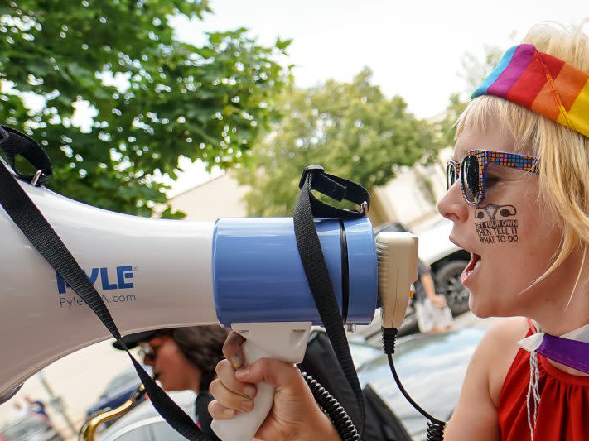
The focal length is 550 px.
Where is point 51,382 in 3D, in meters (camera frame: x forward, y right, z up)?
(19.08, -8.42, -5.64)

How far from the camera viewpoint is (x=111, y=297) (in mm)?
1048

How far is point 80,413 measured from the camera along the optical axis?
1707 cm

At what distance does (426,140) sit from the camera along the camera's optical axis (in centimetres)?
1756

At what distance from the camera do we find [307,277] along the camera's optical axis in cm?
104

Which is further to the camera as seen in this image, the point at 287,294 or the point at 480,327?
the point at 480,327

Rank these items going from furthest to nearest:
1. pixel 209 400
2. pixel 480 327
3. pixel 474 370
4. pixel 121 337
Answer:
pixel 480 327 > pixel 209 400 > pixel 474 370 > pixel 121 337

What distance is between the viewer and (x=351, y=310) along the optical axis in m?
1.08

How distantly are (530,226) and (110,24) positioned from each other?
2.17 m

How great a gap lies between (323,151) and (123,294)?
611 inches

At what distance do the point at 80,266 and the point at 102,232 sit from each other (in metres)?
0.08

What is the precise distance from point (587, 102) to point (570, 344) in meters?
0.48

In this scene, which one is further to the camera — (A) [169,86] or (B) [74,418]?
(B) [74,418]

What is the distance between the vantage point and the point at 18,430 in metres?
10.8

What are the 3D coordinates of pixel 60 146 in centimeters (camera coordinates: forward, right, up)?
(241, -101, 32)

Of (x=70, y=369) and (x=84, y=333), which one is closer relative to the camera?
(x=84, y=333)

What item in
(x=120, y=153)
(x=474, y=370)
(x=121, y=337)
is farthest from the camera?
(x=120, y=153)

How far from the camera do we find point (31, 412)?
11.7m

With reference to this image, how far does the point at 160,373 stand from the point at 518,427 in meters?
1.39

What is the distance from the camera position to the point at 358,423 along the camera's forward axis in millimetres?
1171

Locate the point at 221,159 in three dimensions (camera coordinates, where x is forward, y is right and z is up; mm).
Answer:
(2985, -392, 330)

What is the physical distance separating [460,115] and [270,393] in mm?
777

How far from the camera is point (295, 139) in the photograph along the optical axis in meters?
16.5
